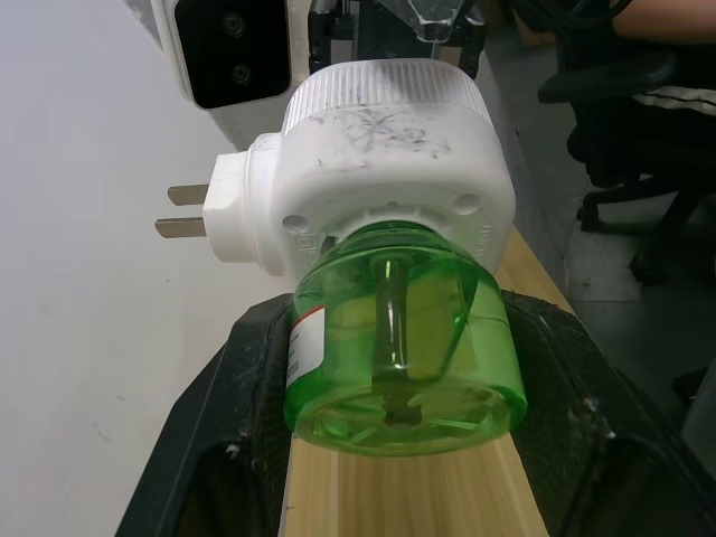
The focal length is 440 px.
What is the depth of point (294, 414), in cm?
6.9
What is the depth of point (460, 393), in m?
0.064
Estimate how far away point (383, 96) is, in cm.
9.1
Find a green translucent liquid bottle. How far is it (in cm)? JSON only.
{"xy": [404, 368], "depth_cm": 6.1}
